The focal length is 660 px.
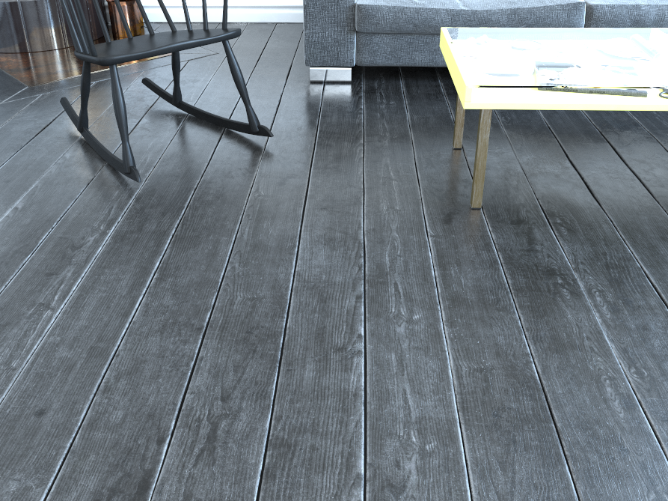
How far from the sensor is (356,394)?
131cm

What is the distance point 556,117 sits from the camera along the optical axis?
2.53 meters

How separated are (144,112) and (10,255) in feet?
3.40

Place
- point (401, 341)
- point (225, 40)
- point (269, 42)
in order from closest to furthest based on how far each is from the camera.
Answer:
1. point (401, 341)
2. point (225, 40)
3. point (269, 42)

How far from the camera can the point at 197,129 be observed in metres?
2.43

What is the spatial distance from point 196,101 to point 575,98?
159 cm

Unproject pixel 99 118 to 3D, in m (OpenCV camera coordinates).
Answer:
(-0.92, -0.52, 2.53)

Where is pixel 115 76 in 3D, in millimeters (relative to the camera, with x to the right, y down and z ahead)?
(-666, -527, 1954)

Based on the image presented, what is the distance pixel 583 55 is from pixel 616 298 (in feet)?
29.8

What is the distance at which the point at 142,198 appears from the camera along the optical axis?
1.98 m

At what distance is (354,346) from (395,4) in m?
1.76

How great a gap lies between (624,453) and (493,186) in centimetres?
100

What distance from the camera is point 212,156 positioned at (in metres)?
2.23

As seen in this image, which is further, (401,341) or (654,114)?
(654,114)

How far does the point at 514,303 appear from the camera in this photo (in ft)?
5.11

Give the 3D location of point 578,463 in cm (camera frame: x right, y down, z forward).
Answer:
(42, 36, 117)

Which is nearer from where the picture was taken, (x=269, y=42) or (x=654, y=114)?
(x=654, y=114)

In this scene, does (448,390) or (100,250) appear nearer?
(448,390)

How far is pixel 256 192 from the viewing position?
6.59 ft

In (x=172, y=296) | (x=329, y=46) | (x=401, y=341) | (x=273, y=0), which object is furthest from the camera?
(x=273, y=0)

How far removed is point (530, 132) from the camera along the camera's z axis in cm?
239

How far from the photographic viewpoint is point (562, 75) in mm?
9627

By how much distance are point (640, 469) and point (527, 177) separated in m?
1.11
